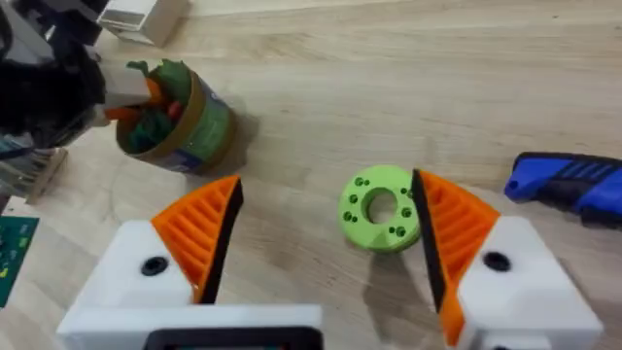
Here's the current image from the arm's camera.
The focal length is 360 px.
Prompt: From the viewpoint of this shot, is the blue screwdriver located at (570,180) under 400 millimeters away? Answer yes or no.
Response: Yes.

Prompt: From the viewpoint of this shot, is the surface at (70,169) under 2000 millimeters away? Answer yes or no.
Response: Yes.

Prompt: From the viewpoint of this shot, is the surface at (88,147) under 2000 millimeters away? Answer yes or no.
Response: Yes.

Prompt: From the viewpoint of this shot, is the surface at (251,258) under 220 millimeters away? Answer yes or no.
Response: No.

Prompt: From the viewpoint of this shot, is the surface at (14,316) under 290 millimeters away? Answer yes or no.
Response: No.

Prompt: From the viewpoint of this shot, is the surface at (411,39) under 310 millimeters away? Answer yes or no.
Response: No.

